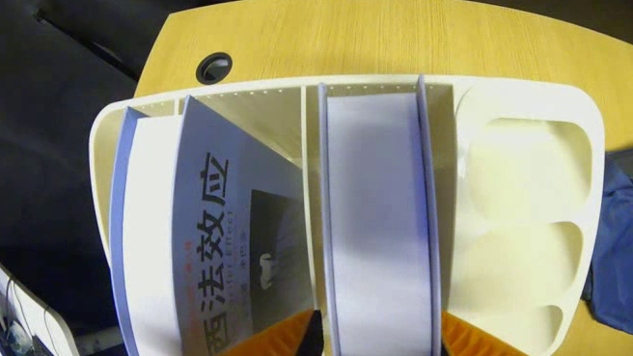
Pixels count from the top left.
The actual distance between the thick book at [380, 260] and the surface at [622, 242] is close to 33.1 centimetres.
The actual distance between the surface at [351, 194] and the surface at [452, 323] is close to 8.2 centimetres.
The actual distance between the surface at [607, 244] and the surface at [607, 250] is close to 0.8 centimetres.
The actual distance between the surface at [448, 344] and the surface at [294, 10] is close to 44.2 centimetres.
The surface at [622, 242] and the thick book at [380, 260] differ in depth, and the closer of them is the thick book at [380, 260].
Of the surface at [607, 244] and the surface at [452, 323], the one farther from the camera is the surface at [607, 244].
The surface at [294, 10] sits 36.5 centimetres from the camera.
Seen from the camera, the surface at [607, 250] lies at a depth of 20.6 centimetres.
